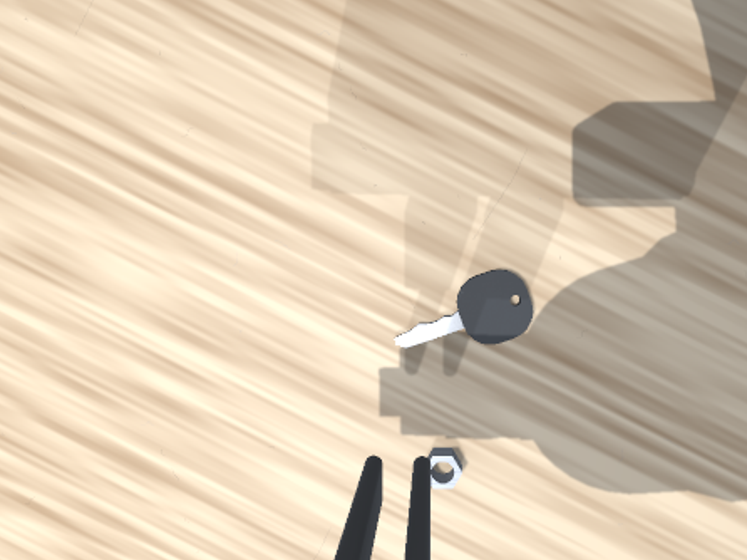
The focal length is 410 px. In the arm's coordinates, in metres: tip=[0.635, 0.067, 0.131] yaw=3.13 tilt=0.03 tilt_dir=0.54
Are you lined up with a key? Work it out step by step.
Key: pixel (481, 312)
Going straight down, the gripper lands at: (409, 420)
Gap right in the image ≈ 0.026 m
Gap up in the image ≈ 0.044 m
Image right, in the arm's axes = (cos(yaw), sin(yaw)) = (cos(3.13), sin(3.13)) = (-1.000, 0.012)
Image up, in the arm's axes = (-sin(yaw), cos(yaw)) = (-0.012, -1.000)
Move = gap right × image right + gap up × image up = 0.026 × (-1.000, 0.012) + 0.044 × (-0.012, -1.000) = (-0.027, -0.044) m
New position = tip + move = (0.635, 0.067) + (-0.027, -0.044) = (0.608, 0.023) m
Length of the move = √((-0.027)² + (-0.044)²) = 0.052 m
Lined up (within 0.02 m)? 0.052 ≥ 0.02, so no
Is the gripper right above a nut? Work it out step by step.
Nut: pixel (449, 477)
Going straight down, the gripper lands at: (409, 420)
Gap right in the image ≈ 0.015 m
Gap up in the image ≈ -0.020 m
Image right, in the arm's axes = (cos(yaw), sin(yaw)) = (cos(3.13), sin(3.13)) = (-1.000, 0.012)
Image up, in the arm's axes = (-sin(yaw), cos(yaw)) = (-0.012, -1.000)
Move = gap right × image right + gap up × image up = 0.015 × (-1.000, 0.012) + (-0.020) × (-0.012, -1.000) = (-0.015, 0.020) m
New position = tip + move = (0.635, 0.067) + (-0.015, 0.020) = (0.620, 0.087) m
Length of the move = √((-0.015)² + 0.020²) = 0.025 m
Lined up (within 0.02 m)? 0.025 ≥ 0.02, so no
